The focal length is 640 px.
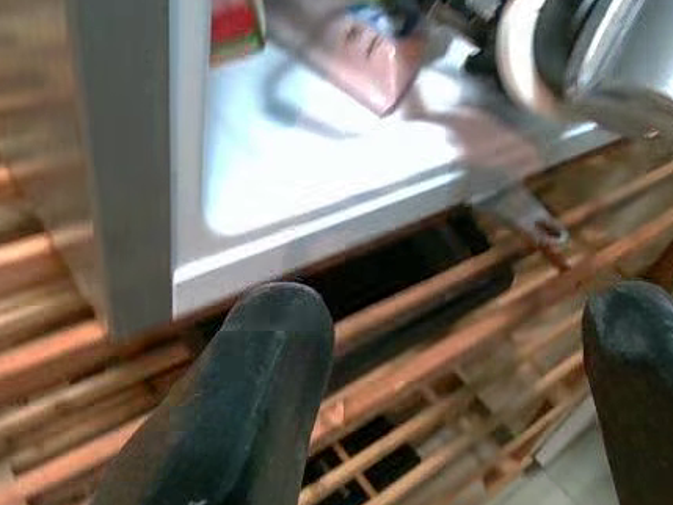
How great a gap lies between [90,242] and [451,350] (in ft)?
0.47

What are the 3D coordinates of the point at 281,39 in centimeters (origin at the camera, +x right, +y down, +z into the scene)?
(-2.5, -10.0, 30.4)

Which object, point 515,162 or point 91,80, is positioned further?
point 515,162

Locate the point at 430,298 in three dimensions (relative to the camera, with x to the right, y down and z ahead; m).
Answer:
(0.041, 0.020, 0.272)

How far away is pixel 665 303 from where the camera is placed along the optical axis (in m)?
0.08

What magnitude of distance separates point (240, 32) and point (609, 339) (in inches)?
9.59

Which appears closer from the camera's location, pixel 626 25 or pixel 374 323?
pixel 626 25

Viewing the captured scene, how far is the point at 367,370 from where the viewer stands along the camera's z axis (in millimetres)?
254

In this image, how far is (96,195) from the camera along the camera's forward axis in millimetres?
177

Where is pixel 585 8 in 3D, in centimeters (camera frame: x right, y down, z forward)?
(8.4, -8.2, 20.7)

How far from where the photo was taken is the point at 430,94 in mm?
303

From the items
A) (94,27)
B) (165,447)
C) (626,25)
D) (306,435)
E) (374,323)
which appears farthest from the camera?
(374,323)

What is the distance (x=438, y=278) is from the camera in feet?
0.92

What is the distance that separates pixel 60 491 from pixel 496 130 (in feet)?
0.75

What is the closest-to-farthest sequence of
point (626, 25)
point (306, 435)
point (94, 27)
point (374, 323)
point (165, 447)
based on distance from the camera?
1. point (165, 447)
2. point (306, 435)
3. point (94, 27)
4. point (626, 25)
5. point (374, 323)

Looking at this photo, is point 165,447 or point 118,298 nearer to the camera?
point 165,447

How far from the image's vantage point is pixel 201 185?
20.4 cm

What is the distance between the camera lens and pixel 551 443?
34.13 inches

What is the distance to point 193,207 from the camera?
0.21 m

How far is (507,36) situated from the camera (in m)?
0.23

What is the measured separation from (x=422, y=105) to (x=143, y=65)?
165mm

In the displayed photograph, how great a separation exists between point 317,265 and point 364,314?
3.4 cm
